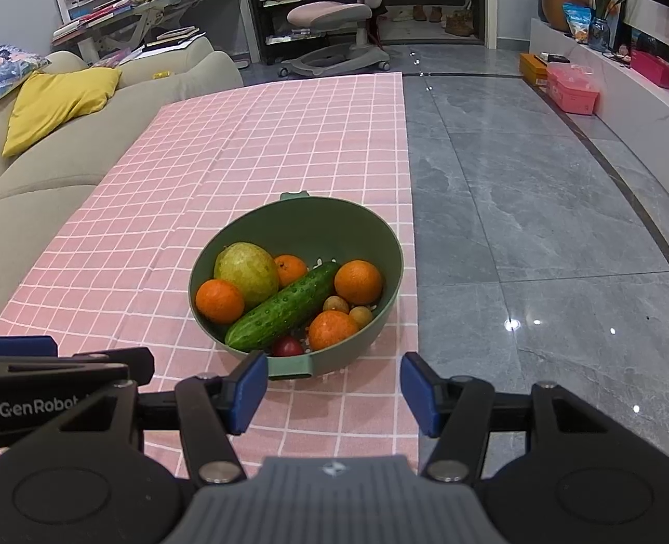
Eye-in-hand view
Is the green bowl at pixel (372, 224) at a shallower depth than the pink checked tablecloth at pixel (216, 167)? Return a boolean.
True
Is the pink chair at pixel (336, 16) at a shallower depth than the yellow-green guava at pixel (246, 267)? Return a boolean.
False
Is the cucumber at pixel (284, 307) at a shallower depth than pixel (250, 492)? Return a boolean.
False
Is pixel (496, 331) at a shallower depth than pixel (36, 466)? Return a boolean.
False
Is pixel (37, 60) at a shallower depth than pixel (277, 34)? Return a boolean.
True
Is pixel (133, 134) at a shallower depth than pixel (600, 153)? Return a boolean.
True
How far is the pink chair at pixel (336, 16) located from the pink checked tablecloth at pixel (216, 167)? Tell me briefly.
~164.0 centimeters
Please estimate how far the green bowl at pixel (372, 224) lies from pixel (37, 60). Tell me briefly.
Estimated: 163.5 centimeters.
